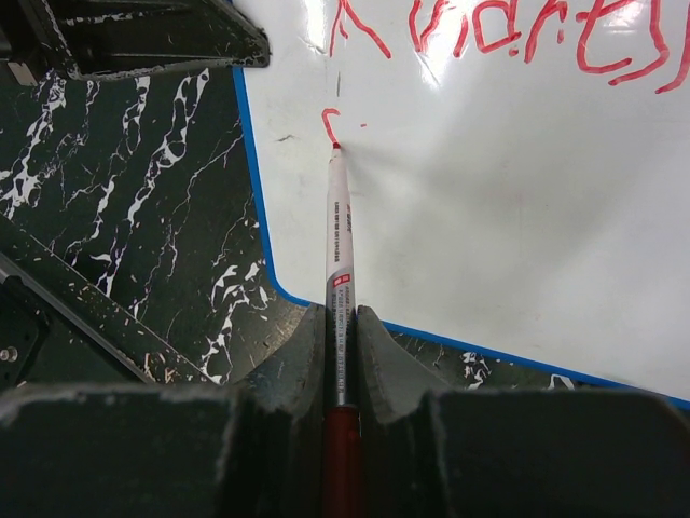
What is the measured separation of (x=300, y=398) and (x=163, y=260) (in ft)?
1.002

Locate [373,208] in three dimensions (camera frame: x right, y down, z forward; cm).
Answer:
(1.2, -2.8, 21.4)

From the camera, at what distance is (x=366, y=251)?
233 mm

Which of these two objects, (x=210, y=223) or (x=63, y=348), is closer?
(x=210, y=223)

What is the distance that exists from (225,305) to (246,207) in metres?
0.076

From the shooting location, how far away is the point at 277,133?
20.8cm

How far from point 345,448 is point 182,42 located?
174 millimetres

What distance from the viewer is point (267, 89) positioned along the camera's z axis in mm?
196

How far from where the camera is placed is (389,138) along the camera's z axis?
0.620 feet

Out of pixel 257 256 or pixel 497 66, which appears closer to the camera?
pixel 497 66

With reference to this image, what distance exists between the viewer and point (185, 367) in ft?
1.078

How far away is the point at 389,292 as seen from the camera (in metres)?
0.245

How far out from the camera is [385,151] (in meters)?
0.194

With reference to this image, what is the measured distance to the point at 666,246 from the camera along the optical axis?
0.573 ft

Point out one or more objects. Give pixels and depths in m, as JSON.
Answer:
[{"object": "red marker", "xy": [339, 216], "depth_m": 0.166}]

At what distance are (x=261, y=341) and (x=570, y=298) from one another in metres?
0.207

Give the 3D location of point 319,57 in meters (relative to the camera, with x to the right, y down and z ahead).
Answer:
(-0.013, -0.088, 0.180)

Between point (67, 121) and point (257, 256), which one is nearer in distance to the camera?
point (257, 256)
